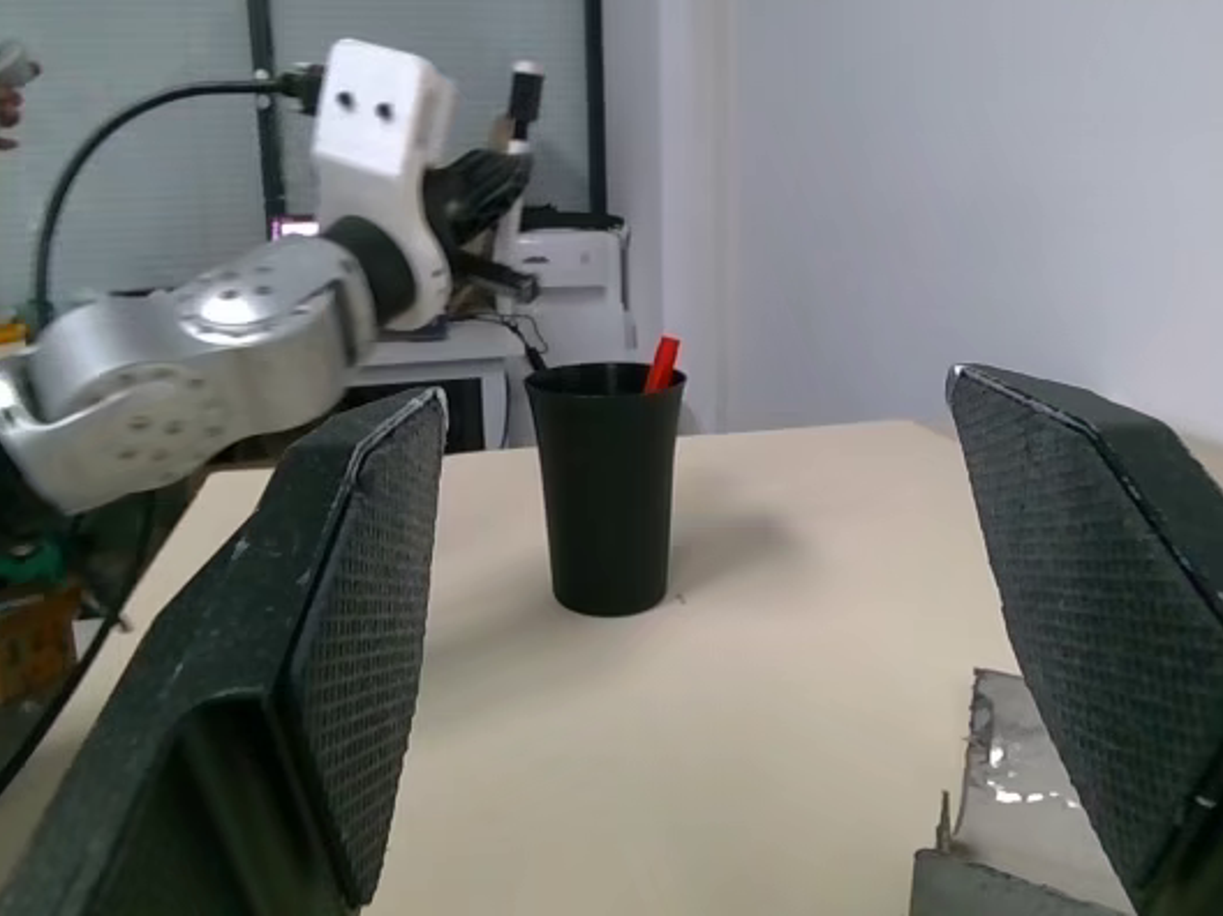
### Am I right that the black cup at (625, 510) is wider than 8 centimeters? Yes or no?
no

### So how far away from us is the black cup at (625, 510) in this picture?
It's roughly 437 millimeters from the lens.

